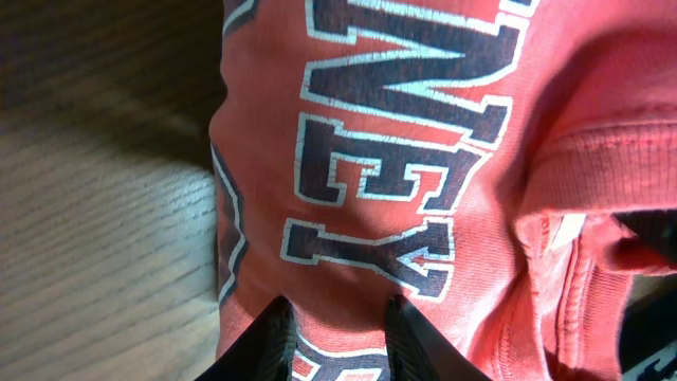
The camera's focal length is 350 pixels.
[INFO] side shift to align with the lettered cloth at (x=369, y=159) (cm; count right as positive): +0.7
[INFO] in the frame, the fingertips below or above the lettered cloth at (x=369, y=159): below
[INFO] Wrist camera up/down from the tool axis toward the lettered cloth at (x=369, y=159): up
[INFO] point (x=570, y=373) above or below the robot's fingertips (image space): below
